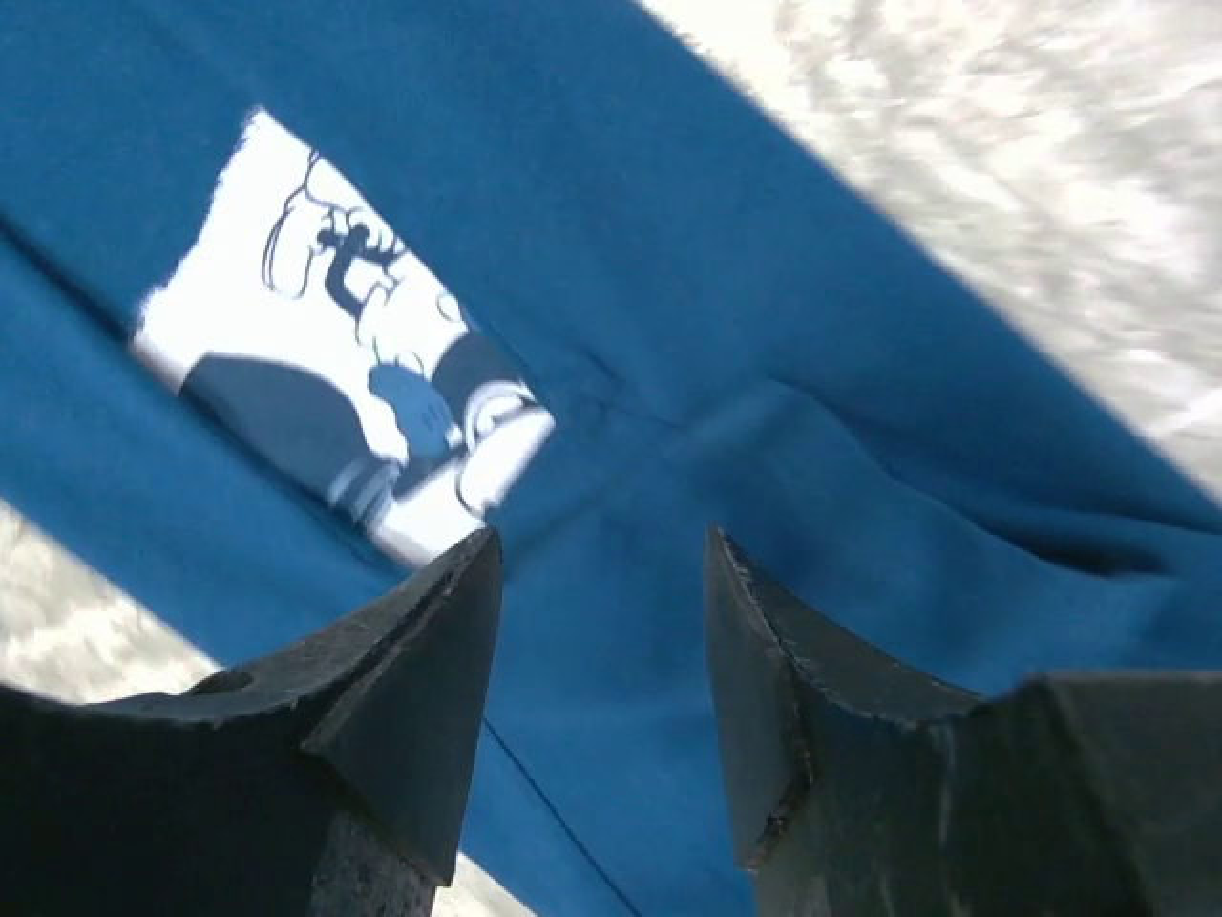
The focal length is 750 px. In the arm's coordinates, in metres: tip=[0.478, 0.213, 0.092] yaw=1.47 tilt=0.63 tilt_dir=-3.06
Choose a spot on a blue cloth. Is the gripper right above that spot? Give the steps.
Blue cloth: pixel (753, 362)
Going straight down, the gripper lands at: (639, 466)
Offset right in the image ≈ 0.029 m
Offset up in the image ≈ 0.028 m
Image right, in the arm's axes = (cos(yaw), sin(yaw)) = (cos(1.47), sin(1.47)) = (0.101, 0.995)
Image up, in the arm's axes = (-sin(yaw), cos(yaw)) = (-0.995, 0.101)
Move = offset right × image right + offset up × image up = 0.029 × (0.101, 0.995) + 0.028 × (-0.995, 0.101) = (-0.025, 0.032) m
New position = tip + move = (0.478, 0.213) + (-0.025, 0.032) = (0.453, 0.245) m
Length of the move = √((-0.025)² + 0.032²) = 0.041 m
Lined up (within 0.02 m)? 0.041 ≥ 0.02, so no
